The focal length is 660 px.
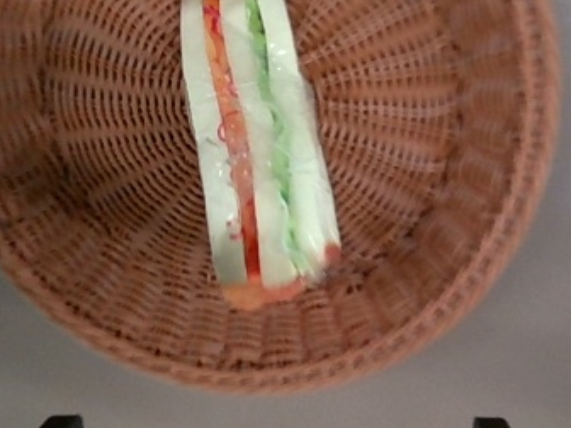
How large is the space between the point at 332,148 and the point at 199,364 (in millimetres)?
134

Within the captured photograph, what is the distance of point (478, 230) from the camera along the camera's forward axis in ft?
1.039

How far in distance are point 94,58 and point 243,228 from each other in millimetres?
150

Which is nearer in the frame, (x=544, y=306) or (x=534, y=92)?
(x=534, y=92)

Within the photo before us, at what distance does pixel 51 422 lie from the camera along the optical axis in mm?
145

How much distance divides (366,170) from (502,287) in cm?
10.8

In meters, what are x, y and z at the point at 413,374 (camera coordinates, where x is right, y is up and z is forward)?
(0.079, -0.098, 0.399)

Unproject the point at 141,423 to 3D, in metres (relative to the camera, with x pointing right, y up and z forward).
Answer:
(-0.093, -0.136, 0.434)

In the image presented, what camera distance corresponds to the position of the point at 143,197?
372 mm

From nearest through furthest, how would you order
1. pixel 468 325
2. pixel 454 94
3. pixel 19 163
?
pixel 454 94
pixel 19 163
pixel 468 325

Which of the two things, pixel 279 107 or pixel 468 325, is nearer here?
pixel 279 107

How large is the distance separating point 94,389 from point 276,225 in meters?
0.230

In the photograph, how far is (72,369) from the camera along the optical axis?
0.427 m

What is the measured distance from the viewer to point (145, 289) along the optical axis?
0.374 meters

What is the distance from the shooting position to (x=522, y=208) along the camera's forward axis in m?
0.301

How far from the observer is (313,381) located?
1.117 ft

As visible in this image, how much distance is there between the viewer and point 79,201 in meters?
0.378

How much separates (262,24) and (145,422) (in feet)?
0.892

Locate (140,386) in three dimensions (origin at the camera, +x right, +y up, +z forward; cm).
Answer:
(-9.2, -11.0, 42.5)

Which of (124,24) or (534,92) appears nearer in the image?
(534,92)

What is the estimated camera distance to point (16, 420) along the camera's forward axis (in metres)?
0.445

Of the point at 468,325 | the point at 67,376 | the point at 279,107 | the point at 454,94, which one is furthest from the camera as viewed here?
the point at 67,376

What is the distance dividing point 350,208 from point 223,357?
0.105 m
